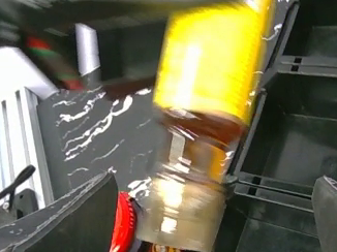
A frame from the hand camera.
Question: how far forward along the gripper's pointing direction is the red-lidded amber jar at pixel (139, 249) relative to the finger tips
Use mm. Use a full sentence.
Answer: Depth-wise, along the approach, the red-lidded amber jar at pixel (139, 249) lies in front of the fingers by 50 mm.

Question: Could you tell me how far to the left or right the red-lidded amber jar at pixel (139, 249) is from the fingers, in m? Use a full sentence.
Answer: Measured left/right from the fingertips, the red-lidded amber jar at pixel (139, 249) sits 0.055 m left.

